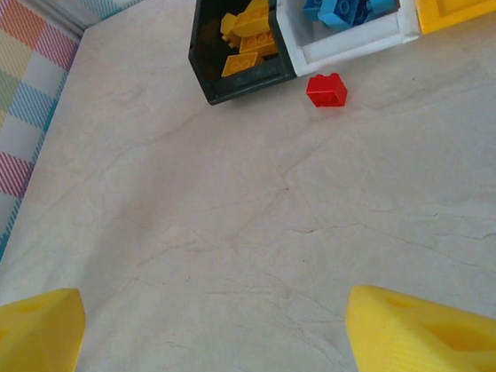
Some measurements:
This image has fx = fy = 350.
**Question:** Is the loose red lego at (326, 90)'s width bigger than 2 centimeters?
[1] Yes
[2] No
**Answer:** 1

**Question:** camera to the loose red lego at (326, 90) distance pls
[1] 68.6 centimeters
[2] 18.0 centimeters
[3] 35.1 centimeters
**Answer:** 3

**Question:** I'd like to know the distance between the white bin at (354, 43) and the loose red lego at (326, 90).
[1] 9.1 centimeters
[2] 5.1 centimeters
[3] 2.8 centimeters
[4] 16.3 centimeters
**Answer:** 2

